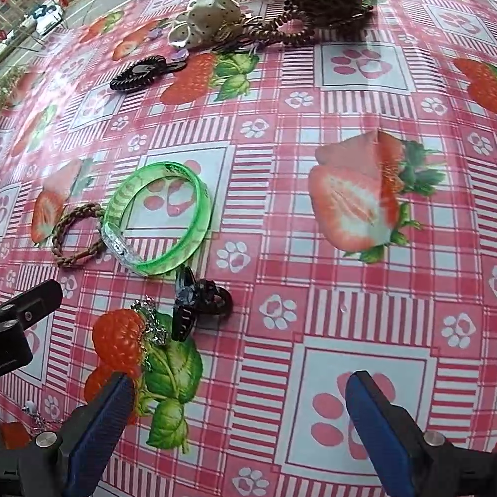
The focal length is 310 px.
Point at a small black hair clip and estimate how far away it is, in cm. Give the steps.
Pixel: (195, 297)
Edges: (174, 302), (232, 307)
Size in the image = √((232 − 174)² + (307 − 302)²) = 58 px
True size ≈ 3.1 cm
Distance from the camera = focal length × true size / size in the image = 310 × 3.1 / 58 = 16.6 cm
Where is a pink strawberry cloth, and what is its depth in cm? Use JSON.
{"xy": [409, 207], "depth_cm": 15.0}
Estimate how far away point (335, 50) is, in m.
0.19
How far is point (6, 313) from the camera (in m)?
0.12
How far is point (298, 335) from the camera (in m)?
0.15
